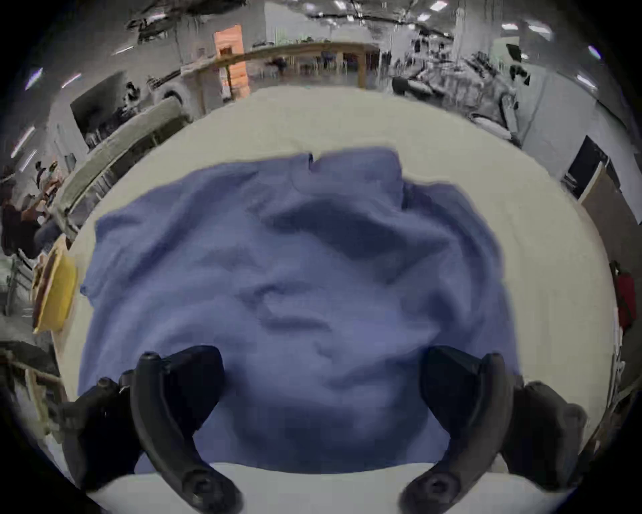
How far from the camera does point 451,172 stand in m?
0.248

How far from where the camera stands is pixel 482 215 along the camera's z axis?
19.5 cm

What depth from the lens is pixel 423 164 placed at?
0.255 m

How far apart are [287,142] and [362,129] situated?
15.9 centimetres

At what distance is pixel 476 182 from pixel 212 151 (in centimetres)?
50.6

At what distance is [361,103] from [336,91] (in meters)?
0.228

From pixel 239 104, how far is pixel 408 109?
0.647 metres

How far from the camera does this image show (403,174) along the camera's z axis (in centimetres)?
23.7

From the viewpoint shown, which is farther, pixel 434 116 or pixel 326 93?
pixel 326 93

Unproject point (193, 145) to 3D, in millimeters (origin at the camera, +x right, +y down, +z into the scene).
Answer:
(-330, -290, 360)

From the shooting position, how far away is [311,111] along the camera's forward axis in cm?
40.7

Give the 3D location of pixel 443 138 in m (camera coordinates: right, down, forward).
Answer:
(0.290, -0.284, 0.334)

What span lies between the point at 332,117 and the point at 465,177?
1.046 feet

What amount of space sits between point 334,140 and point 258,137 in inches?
6.29

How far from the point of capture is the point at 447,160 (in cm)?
27.1

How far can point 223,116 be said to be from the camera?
1.566ft

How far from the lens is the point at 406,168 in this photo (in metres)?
0.245

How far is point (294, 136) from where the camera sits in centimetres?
31.3

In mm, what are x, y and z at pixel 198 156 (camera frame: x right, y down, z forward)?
(-261, -216, 311)
